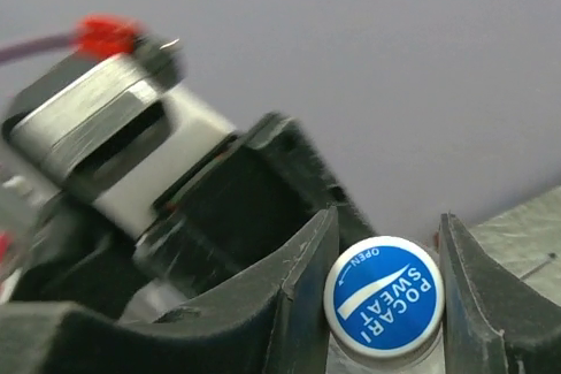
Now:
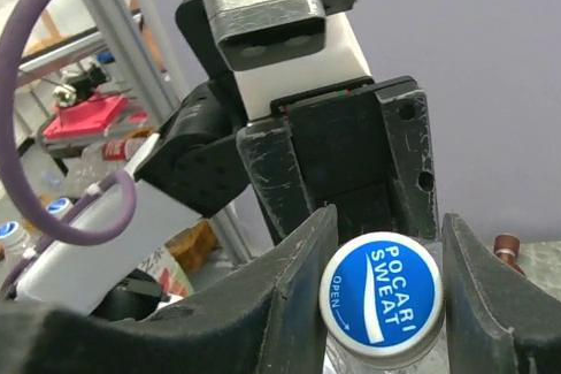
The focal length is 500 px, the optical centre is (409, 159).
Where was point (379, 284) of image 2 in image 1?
moved
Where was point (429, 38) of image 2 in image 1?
[299, 69]
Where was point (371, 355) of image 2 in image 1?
moved
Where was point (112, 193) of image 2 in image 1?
out of view
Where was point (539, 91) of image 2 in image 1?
[423, 85]
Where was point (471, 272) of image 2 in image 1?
on the gripper
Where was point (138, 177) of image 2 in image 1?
hidden
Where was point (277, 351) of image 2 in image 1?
on the gripper
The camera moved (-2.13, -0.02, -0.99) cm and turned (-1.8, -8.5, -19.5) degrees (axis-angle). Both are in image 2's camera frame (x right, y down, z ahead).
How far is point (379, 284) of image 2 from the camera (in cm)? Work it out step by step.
Match in image 1: it moved, so can't triangulate
Estimated depth ≈ 11.5 cm
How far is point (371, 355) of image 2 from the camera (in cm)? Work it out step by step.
Match in image 1: it moved, so can't triangulate
Estimated depth ≈ 10.9 cm
